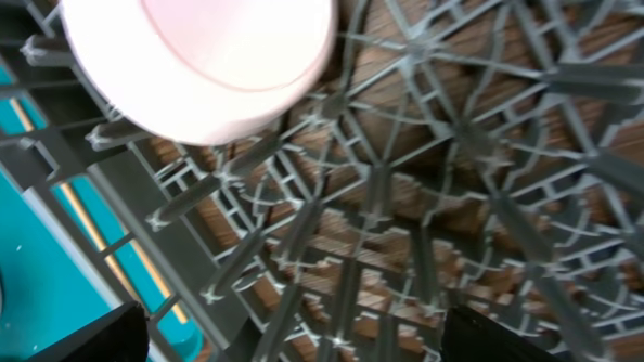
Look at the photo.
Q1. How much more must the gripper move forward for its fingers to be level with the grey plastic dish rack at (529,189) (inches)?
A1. 4.7

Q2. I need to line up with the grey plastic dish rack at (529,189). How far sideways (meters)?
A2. 0.140 right

